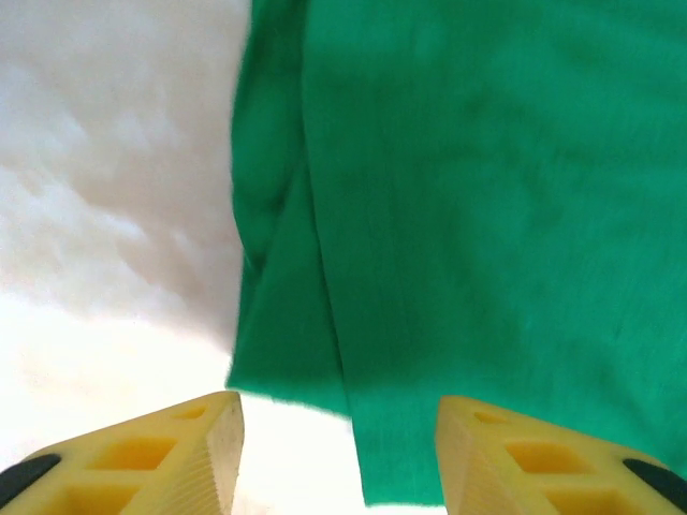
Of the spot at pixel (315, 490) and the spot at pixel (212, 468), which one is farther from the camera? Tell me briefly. Probably the spot at pixel (315, 490).
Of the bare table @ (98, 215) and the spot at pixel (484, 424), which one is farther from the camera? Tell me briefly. Probably the bare table @ (98, 215).
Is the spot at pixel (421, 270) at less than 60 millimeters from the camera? no
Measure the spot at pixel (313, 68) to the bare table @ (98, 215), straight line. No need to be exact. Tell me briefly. 80 millimeters or so.
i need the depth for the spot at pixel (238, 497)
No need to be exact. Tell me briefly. Roughly 136 millimeters from the viewpoint.
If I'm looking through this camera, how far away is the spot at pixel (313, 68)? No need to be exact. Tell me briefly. Its depth is about 122 millimeters.
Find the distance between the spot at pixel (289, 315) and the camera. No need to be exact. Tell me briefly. About 127 millimeters.
